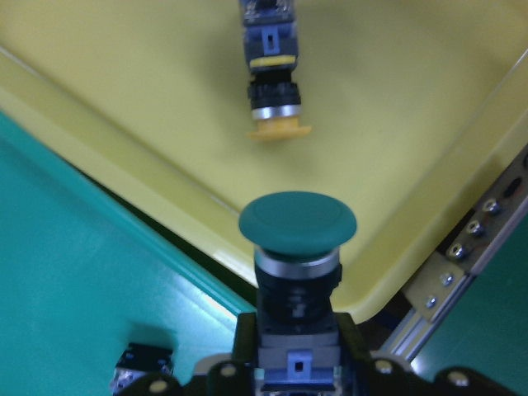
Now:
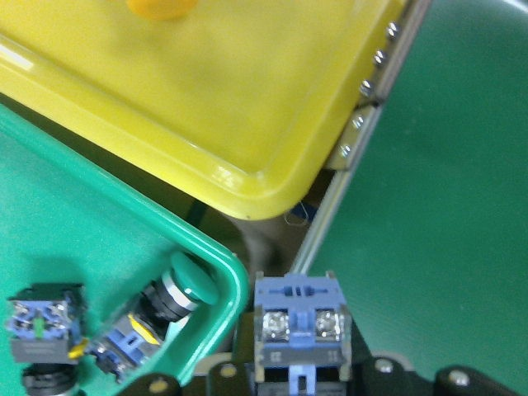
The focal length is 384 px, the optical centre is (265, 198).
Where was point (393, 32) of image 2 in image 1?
[493, 208]
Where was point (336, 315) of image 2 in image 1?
moved
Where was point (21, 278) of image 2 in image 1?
[119, 337]
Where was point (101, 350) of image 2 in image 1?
out of view
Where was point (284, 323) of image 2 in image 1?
moved
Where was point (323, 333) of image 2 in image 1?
moved
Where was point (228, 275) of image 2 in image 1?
hidden
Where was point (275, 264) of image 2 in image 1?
hidden
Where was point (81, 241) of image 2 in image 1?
[173, 314]
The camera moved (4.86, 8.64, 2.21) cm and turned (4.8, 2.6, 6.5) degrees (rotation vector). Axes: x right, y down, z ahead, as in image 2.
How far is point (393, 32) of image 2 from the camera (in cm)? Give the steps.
Same point in image 1: (493, 208)
Lens distortion: small
With the camera's turn undone = (493, 208) rotated by (-4.8, -2.6, -6.5) degrees = (472, 215)
Disparity in y = 215 - 32 = 183 px
Pixels from centre = 215 - 198 = 17 px
Depth = (focal length * move down - pixels from centre * move ahead) / disparity = (384 * 8.64 - 17 * 2.21) / 183 = (3317.76 - 37.57) / 183 = 3280.19 / 183 = 17.9 cm
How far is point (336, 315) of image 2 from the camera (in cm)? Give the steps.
Same point in image 1: it moved, so can't triangulate
Estimated depth ~ 11.7 cm
